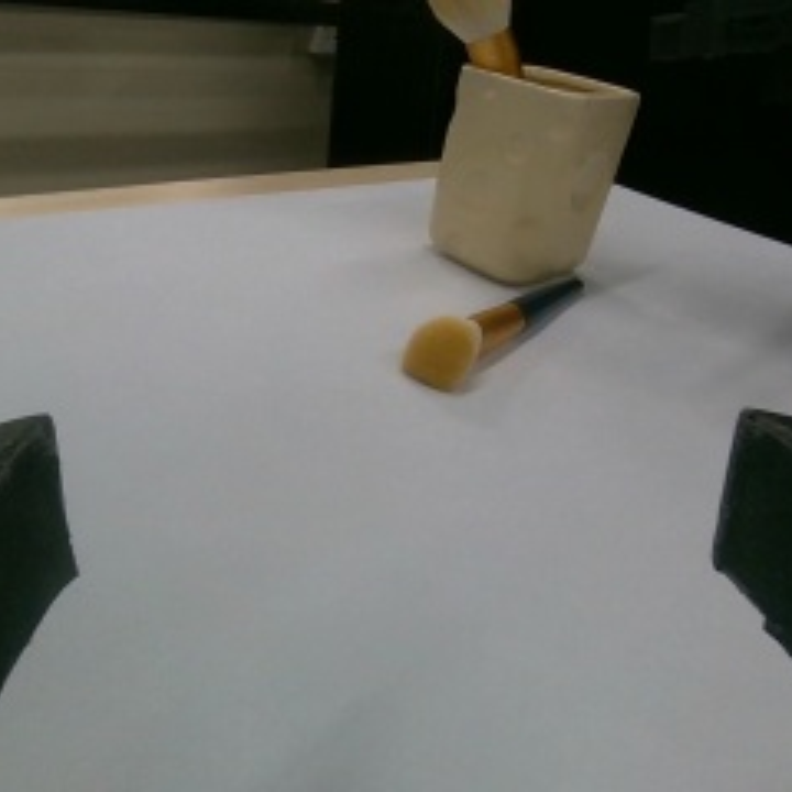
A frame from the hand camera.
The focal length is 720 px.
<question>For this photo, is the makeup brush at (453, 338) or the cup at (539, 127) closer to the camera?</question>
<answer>makeup brush</answer>
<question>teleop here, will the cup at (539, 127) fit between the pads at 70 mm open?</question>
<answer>no</answer>
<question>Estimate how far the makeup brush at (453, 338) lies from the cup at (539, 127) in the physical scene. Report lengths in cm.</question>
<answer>14.4</answer>
